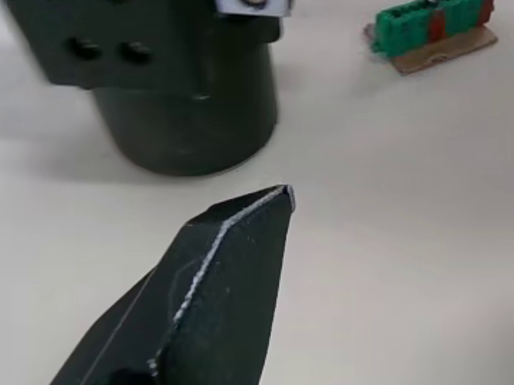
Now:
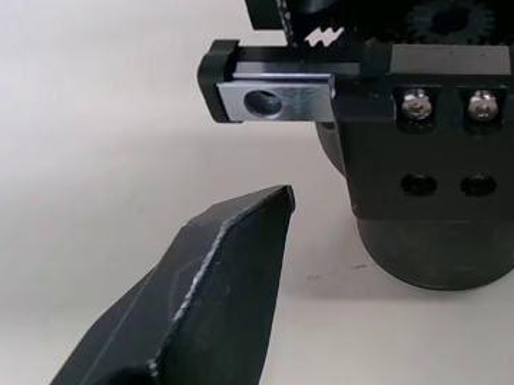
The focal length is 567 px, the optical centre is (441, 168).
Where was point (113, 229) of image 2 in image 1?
out of view
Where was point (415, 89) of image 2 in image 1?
out of view
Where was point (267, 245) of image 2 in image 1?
on the gripper
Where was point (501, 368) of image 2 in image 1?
hidden
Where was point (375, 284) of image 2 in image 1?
[113, 172]
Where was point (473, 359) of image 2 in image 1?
hidden
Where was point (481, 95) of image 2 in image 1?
out of view
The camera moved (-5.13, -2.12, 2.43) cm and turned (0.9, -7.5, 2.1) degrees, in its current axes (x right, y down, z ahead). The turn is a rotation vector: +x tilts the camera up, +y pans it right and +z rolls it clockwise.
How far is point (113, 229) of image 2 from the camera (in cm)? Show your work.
In image 1: out of view, so can't triangulate
Estimated depth ≈ 14.5 cm
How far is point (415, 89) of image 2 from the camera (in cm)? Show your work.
In image 1: out of view, so can't triangulate
Estimated depth ≈ 8.2 cm
